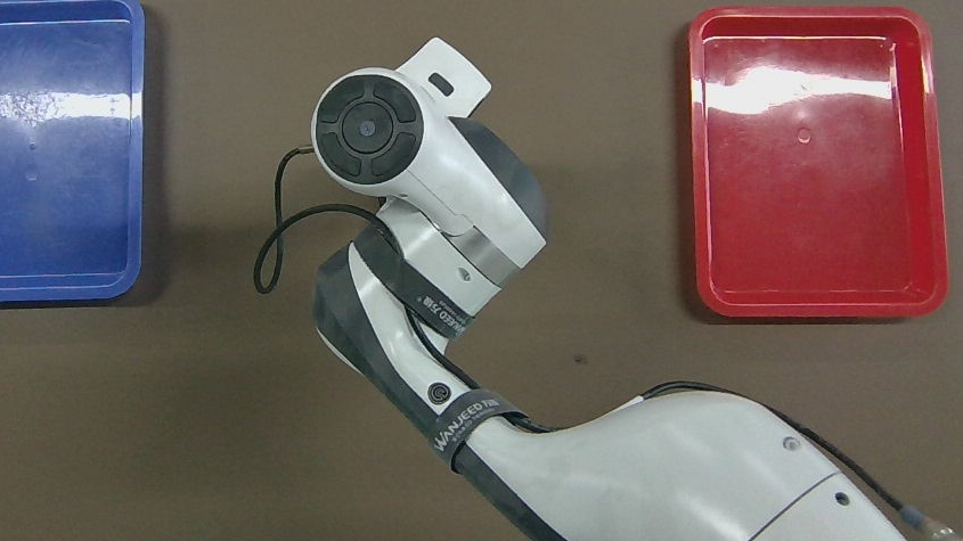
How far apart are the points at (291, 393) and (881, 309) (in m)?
0.63
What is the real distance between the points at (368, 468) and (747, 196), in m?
0.50
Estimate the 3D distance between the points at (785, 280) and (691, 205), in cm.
12.8
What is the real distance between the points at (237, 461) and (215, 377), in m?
0.09
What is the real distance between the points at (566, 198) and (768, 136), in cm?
23.2
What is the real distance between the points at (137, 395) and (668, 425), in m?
0.63
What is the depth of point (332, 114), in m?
0.48
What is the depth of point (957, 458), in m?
0.82
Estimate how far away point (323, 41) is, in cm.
87.9
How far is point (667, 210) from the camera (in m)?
0.85
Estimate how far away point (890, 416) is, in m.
0.83
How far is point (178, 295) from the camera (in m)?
0.84
